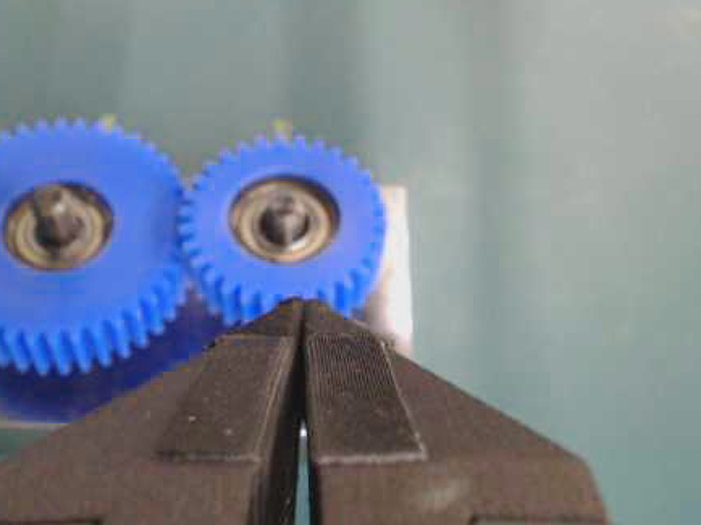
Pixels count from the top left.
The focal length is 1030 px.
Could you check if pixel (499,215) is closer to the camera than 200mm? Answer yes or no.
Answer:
no
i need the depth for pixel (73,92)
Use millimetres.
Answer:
335mm
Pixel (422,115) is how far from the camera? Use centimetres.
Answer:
34.5cm
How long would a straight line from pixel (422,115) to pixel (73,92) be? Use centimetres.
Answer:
11.5cm
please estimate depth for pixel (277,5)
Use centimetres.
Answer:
36.6cm
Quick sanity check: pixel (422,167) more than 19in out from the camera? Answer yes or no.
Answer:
no
